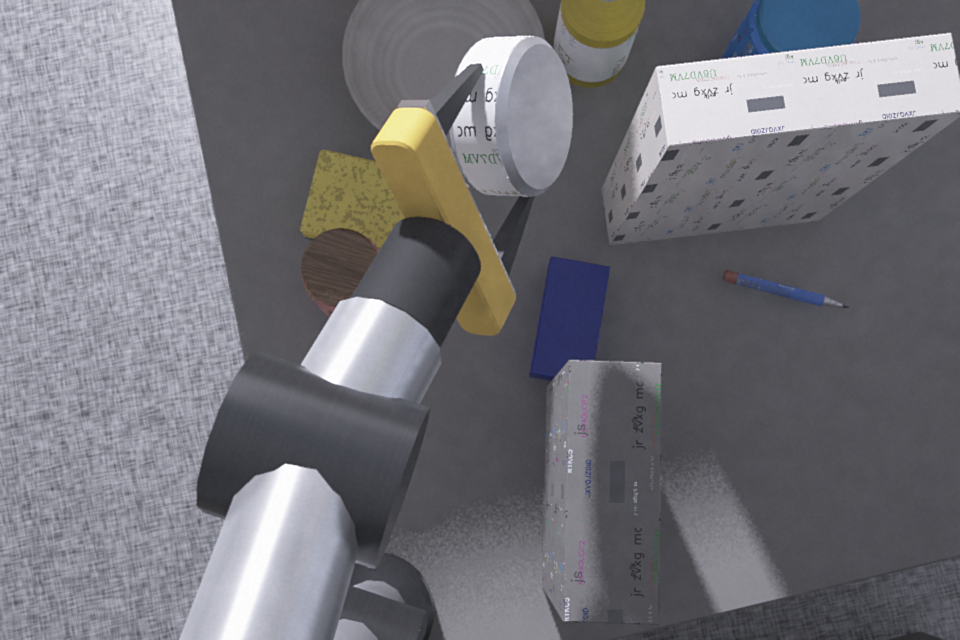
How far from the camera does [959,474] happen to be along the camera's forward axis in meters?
0.926

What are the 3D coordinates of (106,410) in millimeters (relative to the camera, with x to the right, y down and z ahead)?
(-554, 134, 1636)

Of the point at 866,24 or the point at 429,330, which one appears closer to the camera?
the point at 429,330

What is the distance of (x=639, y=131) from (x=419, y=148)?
286 millimetres

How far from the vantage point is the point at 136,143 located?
1693 millimetres

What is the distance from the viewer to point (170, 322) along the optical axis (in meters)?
1.655

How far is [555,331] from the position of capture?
0.906m

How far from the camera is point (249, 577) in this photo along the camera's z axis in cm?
40.9

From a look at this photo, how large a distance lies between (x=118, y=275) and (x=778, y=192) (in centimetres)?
113.8

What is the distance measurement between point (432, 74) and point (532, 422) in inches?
12.44

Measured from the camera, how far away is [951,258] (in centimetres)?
95.1

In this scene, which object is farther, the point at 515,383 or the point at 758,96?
the point at 515,383

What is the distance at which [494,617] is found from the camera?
2.978ft

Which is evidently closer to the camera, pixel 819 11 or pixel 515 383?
pixel 819 11

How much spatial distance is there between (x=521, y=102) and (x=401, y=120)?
8.8 cm

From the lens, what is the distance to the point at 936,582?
5.276 ft

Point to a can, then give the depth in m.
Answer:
(514, 118), 0.568 m

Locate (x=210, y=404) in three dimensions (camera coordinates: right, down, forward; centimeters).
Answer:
(-40.0, 12.5, 163.8)
